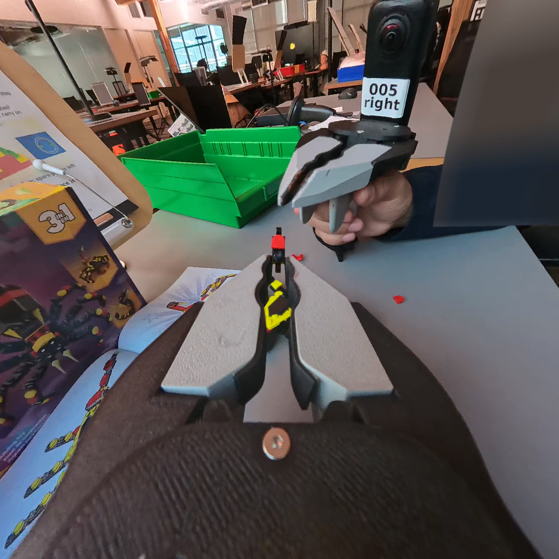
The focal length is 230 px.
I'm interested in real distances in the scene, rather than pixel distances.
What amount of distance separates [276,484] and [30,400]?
218 mm

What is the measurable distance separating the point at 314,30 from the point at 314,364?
22.633ft

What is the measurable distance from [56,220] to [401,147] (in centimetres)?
25.6

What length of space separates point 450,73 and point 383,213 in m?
3.228

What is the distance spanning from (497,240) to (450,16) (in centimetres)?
364.2

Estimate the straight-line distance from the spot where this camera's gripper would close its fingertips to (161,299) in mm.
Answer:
179

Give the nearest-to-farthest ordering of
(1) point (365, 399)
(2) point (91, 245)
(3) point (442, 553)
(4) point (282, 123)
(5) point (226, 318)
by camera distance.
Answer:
(3) point (442, 553), (1) point (365, 399), (5) point (226, 318), (2) point (91, 245), (4) point (282, 123)

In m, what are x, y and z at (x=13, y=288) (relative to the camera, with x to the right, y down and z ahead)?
(-0.167, 0.006, 0.147)

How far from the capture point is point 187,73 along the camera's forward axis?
3.096 meters

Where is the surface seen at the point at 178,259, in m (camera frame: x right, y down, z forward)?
(-0.146, -0.029, 0.337)

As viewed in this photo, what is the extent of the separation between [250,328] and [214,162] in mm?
596

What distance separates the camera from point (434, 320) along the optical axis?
207mm

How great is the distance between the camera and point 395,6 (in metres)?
0.160

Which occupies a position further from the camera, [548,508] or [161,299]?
[161,299]

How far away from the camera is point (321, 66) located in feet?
15.054

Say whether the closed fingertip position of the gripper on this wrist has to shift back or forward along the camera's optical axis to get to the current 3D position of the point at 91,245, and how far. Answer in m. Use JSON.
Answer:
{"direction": "forward", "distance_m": 0.037}

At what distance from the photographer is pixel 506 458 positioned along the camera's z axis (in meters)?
0.134

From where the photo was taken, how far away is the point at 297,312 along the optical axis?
0.296 feet

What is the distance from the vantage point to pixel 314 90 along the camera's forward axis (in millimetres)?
4852

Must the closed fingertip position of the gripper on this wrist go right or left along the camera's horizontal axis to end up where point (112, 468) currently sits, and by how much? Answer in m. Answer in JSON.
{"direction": "left", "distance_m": 0.035}

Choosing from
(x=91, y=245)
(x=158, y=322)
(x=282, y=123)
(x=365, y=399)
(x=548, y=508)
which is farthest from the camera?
(x=282, y=123)

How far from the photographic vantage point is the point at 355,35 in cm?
306.2

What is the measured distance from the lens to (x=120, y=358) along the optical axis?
20.9 cm

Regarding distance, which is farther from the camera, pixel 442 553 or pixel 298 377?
pixel 298 377

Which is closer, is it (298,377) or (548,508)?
(298,377)

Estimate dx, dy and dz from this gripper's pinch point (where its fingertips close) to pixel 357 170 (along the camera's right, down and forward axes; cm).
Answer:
(5.1, -5.7, 0.2)

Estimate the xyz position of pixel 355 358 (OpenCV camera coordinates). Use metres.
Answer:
(0.024, 0.024, 0.072)
